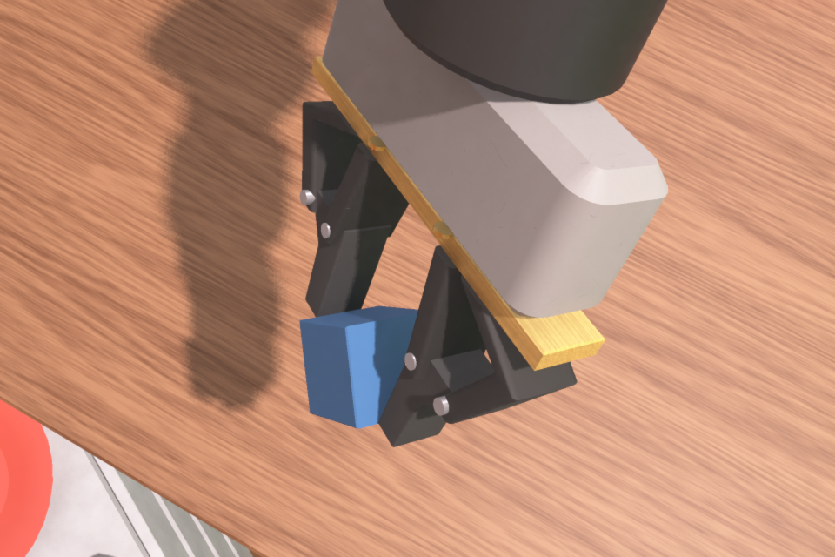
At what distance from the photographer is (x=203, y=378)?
0.504 m

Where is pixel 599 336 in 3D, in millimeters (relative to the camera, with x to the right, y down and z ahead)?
(40, 13, 195)

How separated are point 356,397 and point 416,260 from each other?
27.8cm

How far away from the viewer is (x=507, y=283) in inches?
7.29

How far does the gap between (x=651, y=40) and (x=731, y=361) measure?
207mm

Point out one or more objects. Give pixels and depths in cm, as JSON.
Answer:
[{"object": "block", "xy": [355, 361], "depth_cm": 24.7}]

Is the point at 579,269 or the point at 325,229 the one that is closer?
the point at 579,269

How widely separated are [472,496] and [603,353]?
0.110m

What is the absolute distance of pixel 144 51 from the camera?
556 millimetres

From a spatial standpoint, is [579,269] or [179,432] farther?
[179,432]

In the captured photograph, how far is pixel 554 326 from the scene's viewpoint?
19.3cm

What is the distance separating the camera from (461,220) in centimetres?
19.6

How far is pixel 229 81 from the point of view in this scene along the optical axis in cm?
55.1

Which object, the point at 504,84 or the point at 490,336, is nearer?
the point at 504,84

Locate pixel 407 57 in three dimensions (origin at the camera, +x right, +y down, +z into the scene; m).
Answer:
(-0.002, -0.051, 0.204)

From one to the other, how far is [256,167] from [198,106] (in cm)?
5.5

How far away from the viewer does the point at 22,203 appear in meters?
0.531

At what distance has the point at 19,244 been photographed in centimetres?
52.4
